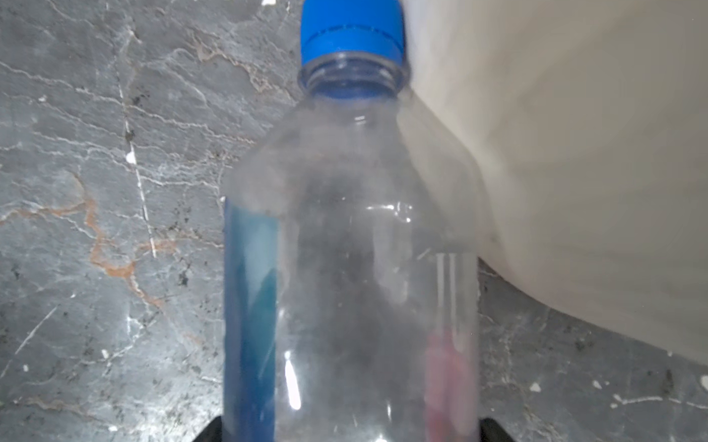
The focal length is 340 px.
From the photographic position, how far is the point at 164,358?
12.4cm

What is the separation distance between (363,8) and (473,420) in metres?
0.101

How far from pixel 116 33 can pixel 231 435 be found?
5.54 inches

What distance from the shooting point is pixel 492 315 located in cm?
13.4

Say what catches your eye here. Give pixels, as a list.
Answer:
- blue-capped bottle (352, 277)

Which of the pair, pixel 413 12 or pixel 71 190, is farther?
pixel 71 190

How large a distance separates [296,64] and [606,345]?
0.166m

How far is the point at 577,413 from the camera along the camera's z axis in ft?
0.440

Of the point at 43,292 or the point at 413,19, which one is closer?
the point at 413,19

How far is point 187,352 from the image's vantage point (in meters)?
0.124

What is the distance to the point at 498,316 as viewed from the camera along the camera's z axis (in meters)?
0.135

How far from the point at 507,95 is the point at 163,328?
0.429 feet

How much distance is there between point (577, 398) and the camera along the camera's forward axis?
0.135 metres

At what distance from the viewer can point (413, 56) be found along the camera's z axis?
0.096 m

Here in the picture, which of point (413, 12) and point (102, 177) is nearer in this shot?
point (413, 12)

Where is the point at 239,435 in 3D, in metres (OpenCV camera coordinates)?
(-0.024, 0.043, 0.070)

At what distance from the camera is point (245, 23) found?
0.446 ft

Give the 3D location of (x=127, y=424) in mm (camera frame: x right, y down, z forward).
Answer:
(-83, 70, 121)
